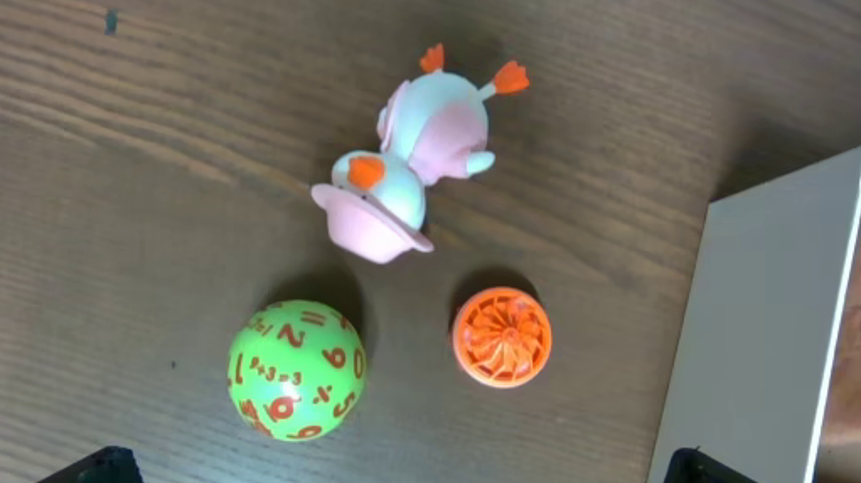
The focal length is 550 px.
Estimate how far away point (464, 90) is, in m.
0.273
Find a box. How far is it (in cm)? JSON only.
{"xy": [782, 233], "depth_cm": 25.9}
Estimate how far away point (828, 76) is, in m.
0.343
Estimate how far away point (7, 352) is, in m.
0.283
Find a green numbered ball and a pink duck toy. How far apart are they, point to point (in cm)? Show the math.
Green numbered ball: pixel (295, 367), depth ≈ 23.1 cm
Pink duck toy: pixel (433, 116), depth ≈ 26.6 cm
Gap across the image ≈ 13.2 cm
Depth gap = 26.6 - 23.1 = 3.5 cm
Distance = sqrt(gap across the image^2 + depth gap^2) = sqrt(13.2^2 + 3.5^2) = 13.7 cm
